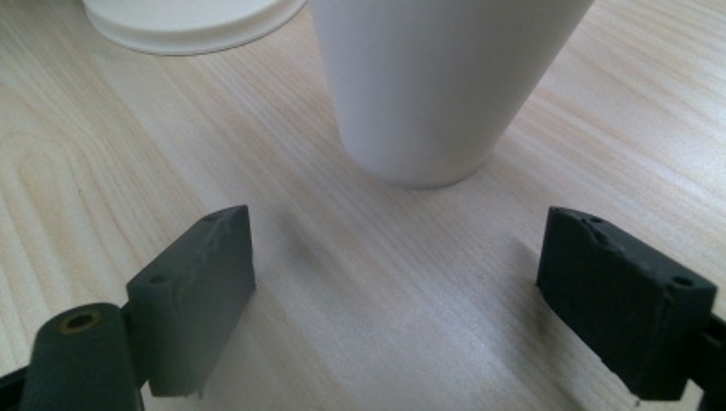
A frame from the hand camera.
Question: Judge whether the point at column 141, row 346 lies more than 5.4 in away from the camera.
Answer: no

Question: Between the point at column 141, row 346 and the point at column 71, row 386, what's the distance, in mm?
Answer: 15 mm

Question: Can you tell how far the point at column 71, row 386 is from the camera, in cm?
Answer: 4.5 cm

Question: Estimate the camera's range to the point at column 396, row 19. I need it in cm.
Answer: 5.8 cm

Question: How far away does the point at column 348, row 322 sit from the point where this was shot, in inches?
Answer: 4.0 in

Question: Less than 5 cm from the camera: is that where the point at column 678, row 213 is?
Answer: no

